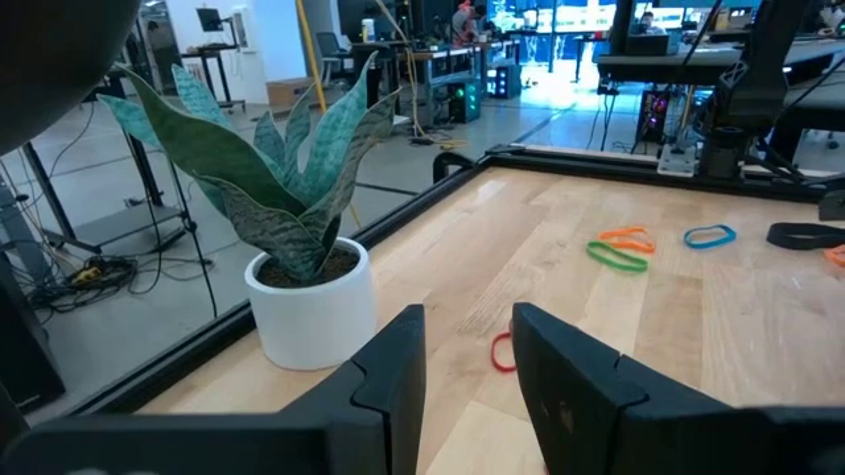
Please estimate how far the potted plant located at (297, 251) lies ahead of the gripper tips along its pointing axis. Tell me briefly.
0.185 metres from the fingertips.

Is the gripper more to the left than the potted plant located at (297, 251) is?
No.

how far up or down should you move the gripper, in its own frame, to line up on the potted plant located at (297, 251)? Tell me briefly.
Move 0.054 metres down.

